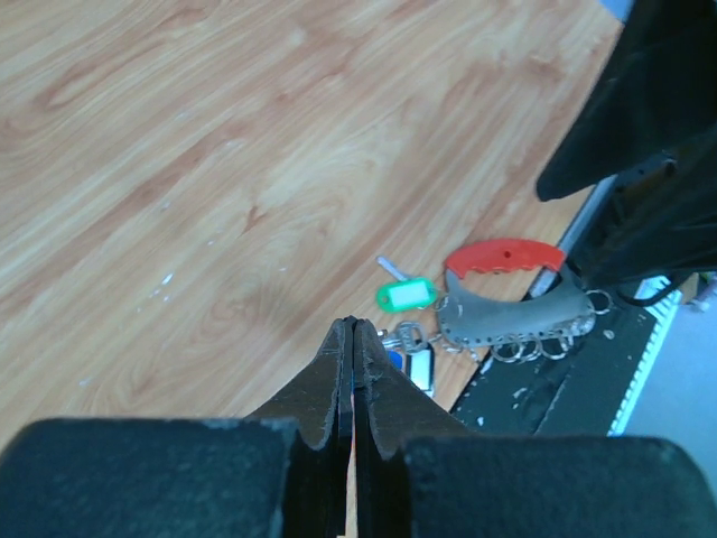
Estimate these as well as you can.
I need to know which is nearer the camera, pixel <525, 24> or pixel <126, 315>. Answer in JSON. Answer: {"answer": "pixel <126, 315>"}
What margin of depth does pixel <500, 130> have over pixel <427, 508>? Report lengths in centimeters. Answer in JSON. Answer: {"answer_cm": 43.1}
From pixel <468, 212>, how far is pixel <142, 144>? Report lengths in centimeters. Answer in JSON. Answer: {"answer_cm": 26.3}
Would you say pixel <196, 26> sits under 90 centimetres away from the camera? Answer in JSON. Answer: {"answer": true}
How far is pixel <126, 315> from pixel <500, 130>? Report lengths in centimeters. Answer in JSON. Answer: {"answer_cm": 36.1}
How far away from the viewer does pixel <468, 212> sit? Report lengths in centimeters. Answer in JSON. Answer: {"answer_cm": 41.9}
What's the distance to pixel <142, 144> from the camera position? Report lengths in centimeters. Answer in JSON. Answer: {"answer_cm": 34.6}
